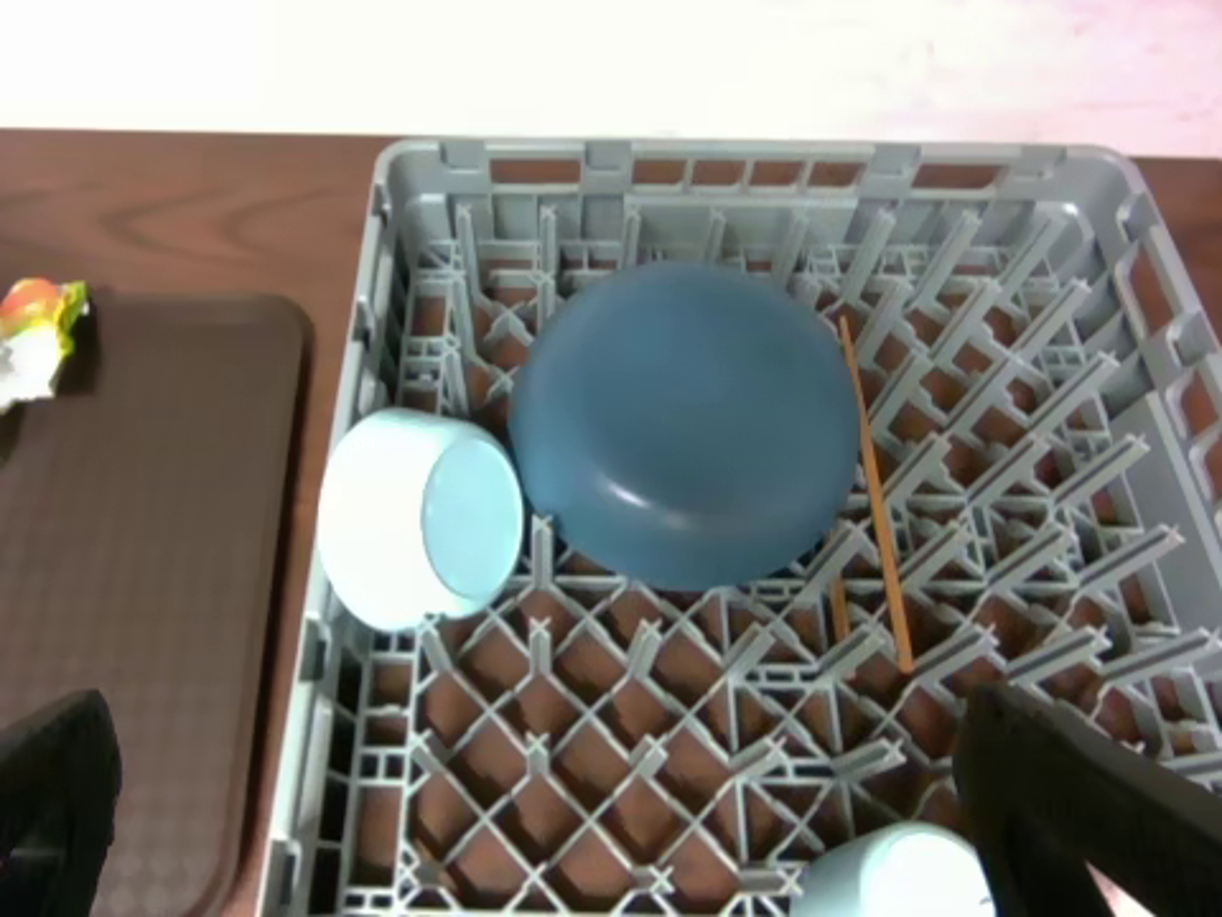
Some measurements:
Q: i wonder if the upturned dark blue bowl is wider than 8 centimeters
[A] Yes [B] No
A: [A]
Q: Taking depth into account, what's the distance between the white rounded dish at x=889, y=874 and the grey dishwasher rack at x=752, y=166?
[A] 4.6 centimeters [B] 42.4 centimeters [C] 9.6 centimeters [D] 20.2 centimeters
A: [B]
Q: Can the hand, opened 8 centimeters, get around the light blue cup?
[A] No [B] Yes
A: [A]
